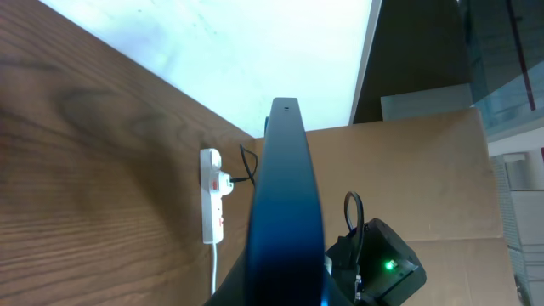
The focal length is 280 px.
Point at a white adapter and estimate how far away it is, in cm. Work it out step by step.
Pixel: (216, 184)
Edge pixels: (216, 149), (218, 241)
Apparent span = sqrt((218 - 216)**2 + (241 - 149)**2) = 92 px
Real span ~ 20.2 cm
Depth = focal length * real span / apparent span = 280 * 20.2 / 92 = 61.5 cm
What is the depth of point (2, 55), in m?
0.25
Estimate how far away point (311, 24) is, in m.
0.37
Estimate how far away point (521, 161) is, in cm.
313.5
